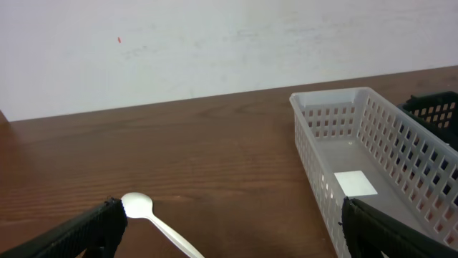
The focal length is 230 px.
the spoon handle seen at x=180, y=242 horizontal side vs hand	left
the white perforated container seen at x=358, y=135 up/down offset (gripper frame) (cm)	10.8 down
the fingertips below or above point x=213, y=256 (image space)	above
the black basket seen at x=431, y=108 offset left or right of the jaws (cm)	28.9 to the right
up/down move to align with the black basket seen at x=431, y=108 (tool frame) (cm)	4.6 down
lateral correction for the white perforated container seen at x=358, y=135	right
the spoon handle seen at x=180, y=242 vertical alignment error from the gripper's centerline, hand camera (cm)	16.0 down
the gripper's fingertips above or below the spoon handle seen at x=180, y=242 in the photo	above
